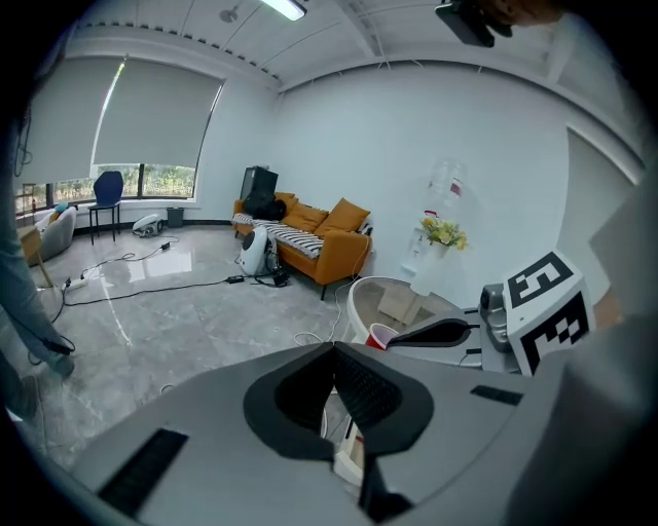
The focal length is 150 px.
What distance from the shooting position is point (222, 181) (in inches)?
82.64

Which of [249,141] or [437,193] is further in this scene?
[249,141]

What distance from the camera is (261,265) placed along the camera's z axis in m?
1.204

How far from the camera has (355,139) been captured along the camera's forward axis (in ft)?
4.723

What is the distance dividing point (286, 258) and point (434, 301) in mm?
1111

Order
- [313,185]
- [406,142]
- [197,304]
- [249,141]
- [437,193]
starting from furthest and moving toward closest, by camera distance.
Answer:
[249,141] → [313,185] → [406,142] → [437,193] → [197,304]

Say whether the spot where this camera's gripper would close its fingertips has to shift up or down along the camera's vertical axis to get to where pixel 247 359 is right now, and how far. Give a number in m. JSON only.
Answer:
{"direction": "down", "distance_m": 0.372}

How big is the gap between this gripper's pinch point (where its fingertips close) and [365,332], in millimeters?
247

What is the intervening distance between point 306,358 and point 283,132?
3095 mm

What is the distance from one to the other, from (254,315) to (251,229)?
3.588 feet

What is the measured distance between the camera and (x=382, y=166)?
134.0 centimetres

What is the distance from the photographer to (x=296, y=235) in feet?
4.537

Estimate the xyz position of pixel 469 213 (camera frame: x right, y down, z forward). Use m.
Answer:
(1.121, -0.418, 0.992)

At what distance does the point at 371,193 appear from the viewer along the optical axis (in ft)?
4.757

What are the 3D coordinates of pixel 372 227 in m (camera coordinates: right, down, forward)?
(0.406, -0.366, 1.499)

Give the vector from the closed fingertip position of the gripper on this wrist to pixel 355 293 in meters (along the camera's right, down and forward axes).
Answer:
(0.070, 0.044, 0.402)

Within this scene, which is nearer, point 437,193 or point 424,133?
point 437,193

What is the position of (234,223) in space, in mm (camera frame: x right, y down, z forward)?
(-1257, -531, 1796)

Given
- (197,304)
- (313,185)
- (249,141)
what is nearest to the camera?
(197,304)

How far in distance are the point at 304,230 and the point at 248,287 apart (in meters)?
0.808

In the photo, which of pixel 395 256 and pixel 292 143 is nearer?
pixel 395 256

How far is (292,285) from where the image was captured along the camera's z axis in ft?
4.245

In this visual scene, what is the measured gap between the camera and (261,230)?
1.203m

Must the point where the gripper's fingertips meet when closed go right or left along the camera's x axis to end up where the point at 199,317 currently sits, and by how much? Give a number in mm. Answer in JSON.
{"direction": "left", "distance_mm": 725}

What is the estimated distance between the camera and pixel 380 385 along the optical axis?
6.6 centimetres

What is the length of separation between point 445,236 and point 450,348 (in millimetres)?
560

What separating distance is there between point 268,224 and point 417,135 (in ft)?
5.651
